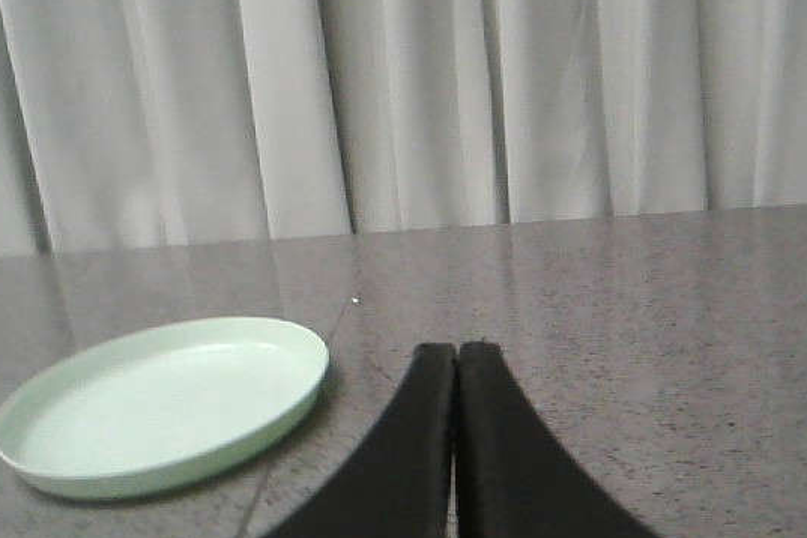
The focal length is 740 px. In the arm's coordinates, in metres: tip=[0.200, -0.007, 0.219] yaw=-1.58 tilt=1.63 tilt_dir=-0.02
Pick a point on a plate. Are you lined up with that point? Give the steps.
Plate: at (160, 401)
Where the gripper would land if lowered vertically: below the image
Offset right in the image ≈ -0.195 m
Offset up in the image ≈ 0.307 m
Image right, in the arm's axes = (cos(yaw), sin(yaw)) = (cos(-1.58), sin(-1.58)) = (-0.009, -1.000)
Image up, in the arm's axes = (-sin(yaw), cos(yaw)) = (1.000, -0.009)
Move = offset right × image right + offset up × image up = -0.195 × (-0.009, -1.000) + 0.307 × (1.000, -0.009) = (0.309, 0.192) m
Goal = tip + move = (0.200, -0.007) + (0.309, 0.192) = (0.509, 0.185) m
Distance to move = √(0.309² + 0.192²) = 0.364 m
Lined up (within 0.02 m)? 0.364 ≥ 0.02, so no
